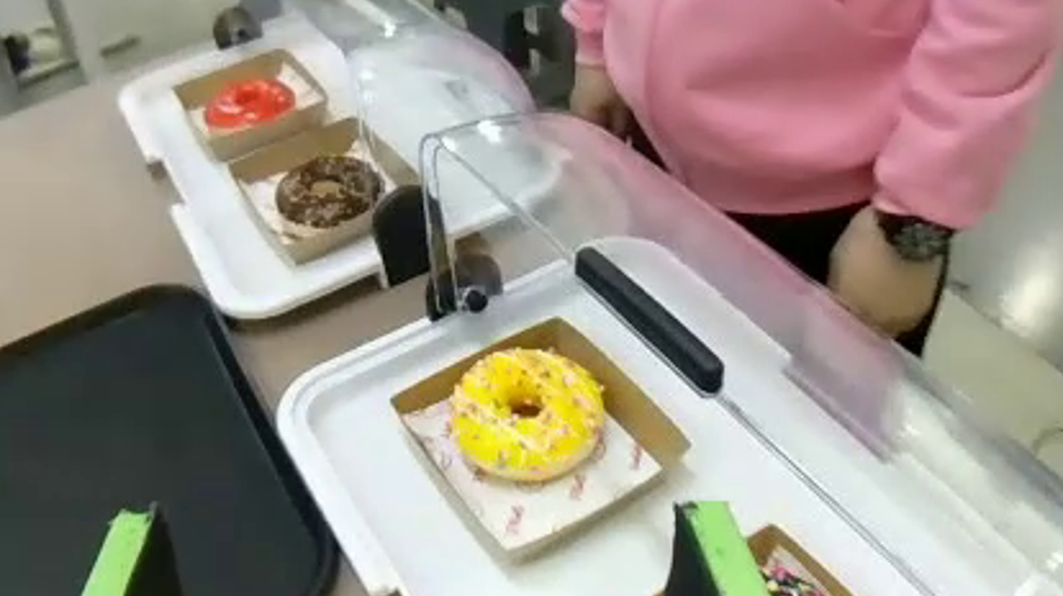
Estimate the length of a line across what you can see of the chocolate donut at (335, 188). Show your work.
Real size ≈ 8.7 cm
Edge pixels: (281, 215), (373, 169)
Apparent size = √((373 − 281)² + (215 − 169)²) = 103 px
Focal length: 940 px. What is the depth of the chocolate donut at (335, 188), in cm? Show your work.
Distance = focal length × real size ÷ apparent size = 940 × 8.7 ÷ 103 = 79.4 cm
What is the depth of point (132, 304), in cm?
71.9
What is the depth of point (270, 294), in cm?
68.1
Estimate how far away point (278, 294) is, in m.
0.68
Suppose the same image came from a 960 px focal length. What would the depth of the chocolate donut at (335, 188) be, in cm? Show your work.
Distance = focal length × real size ÷ apparent size = 960 × 8.7 ÷ 103 = 81.1 cm
